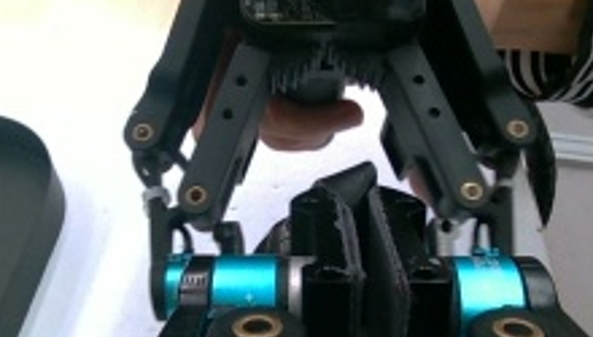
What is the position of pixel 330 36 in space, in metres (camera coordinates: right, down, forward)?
(0.009, -0.036, 0.165)

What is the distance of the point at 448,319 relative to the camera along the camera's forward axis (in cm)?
7.9

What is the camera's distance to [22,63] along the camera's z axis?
481 mm

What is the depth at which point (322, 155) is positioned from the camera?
41.1 cm

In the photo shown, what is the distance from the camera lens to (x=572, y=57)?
10.91 inches

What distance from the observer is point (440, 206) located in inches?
6.08

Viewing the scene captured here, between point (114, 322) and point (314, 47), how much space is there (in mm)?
219

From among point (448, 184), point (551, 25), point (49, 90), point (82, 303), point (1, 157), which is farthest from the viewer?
point (49, 90)

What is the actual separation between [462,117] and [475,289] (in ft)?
0.31

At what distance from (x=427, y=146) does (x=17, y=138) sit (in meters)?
0.32

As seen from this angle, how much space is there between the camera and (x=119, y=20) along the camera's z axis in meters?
0.53

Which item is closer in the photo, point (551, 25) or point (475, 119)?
point (475, 119)

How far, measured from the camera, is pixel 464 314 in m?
0.08

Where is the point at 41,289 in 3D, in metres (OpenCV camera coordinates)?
(-0.147, 0.070, 0.332)

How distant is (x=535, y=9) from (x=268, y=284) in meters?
0.22

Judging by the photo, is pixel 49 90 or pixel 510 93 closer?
pixel 510 93

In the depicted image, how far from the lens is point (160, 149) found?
6.06 inches
